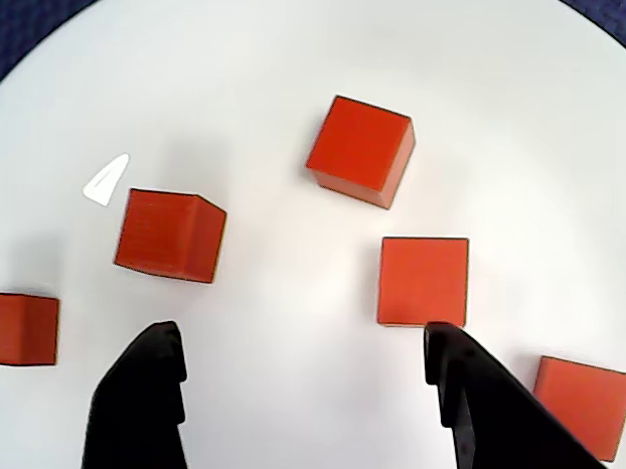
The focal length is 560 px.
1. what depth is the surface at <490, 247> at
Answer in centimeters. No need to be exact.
about 14 centimetres
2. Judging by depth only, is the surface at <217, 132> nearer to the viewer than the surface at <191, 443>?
no
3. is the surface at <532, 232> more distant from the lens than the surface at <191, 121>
no
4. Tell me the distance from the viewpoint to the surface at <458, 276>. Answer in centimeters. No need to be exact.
about 12 centimetres
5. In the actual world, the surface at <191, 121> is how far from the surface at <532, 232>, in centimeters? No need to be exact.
about 11 centimetres
